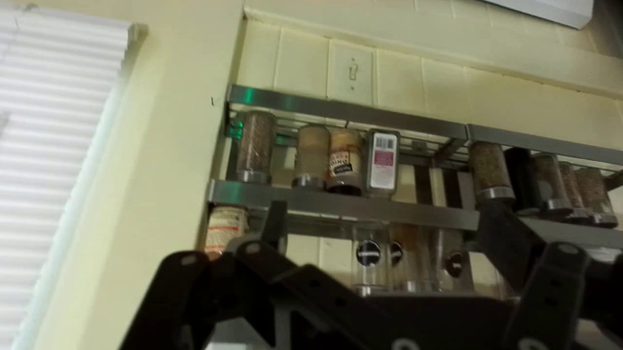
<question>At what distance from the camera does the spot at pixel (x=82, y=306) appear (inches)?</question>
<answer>14.4</answer>
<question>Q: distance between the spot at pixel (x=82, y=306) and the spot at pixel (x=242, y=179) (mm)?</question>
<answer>208</answer>
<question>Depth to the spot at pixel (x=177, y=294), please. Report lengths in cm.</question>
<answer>9.3</answer>
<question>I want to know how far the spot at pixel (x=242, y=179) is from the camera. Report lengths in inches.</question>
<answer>16.6</answer>
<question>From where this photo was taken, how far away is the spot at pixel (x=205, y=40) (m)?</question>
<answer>0.536</answer>
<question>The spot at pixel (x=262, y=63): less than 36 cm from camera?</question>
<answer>No.</answer>
